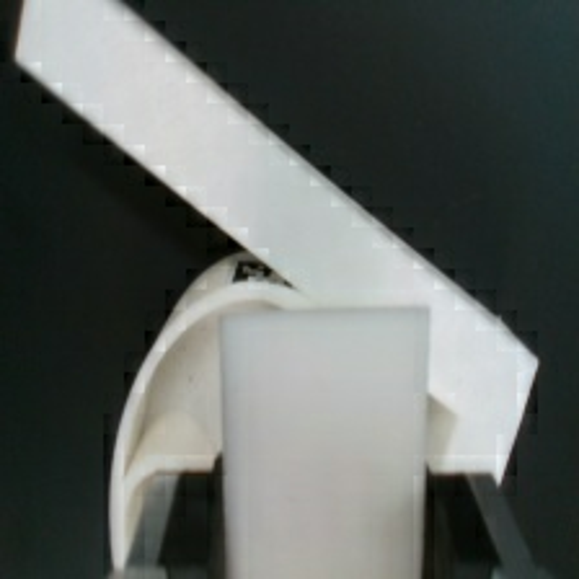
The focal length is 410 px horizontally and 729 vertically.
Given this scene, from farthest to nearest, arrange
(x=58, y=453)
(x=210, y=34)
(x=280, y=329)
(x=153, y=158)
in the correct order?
(x=58, y=453), (x=210, y=34), (x=153, y=158), (x=280, y=329)

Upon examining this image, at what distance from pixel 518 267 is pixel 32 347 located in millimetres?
191

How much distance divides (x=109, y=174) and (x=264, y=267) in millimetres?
65

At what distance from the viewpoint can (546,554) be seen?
0.176 meters

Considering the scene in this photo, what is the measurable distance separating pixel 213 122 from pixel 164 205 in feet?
0.139

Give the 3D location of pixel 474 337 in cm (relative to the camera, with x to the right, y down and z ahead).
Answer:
(5.8, 1.0, 13.2)

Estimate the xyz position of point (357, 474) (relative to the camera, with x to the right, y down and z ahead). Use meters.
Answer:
(0.013, 0.021, 0.081)

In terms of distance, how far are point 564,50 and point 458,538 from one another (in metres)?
0.124

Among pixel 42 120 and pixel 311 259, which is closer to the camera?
pixel 311 259

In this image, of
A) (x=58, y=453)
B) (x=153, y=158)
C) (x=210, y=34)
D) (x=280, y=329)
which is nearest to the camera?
(x=280, y=329)

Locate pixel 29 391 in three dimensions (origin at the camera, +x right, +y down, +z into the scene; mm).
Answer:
(-106, 24, 165)

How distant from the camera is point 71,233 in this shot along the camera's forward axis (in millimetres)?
156

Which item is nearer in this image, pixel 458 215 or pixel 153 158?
pixel 153 158

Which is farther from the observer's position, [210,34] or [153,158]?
[210,34]

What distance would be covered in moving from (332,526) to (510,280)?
112 mm

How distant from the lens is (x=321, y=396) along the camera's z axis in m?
0.079

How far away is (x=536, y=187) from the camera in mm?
154

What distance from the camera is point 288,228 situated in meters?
0.126

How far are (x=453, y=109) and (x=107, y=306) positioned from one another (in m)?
0.138

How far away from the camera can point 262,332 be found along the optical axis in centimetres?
7.7

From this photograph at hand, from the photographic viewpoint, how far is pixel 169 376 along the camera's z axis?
151 mm

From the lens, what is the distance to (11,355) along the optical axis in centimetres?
16.3

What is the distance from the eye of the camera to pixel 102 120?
4.78 inches
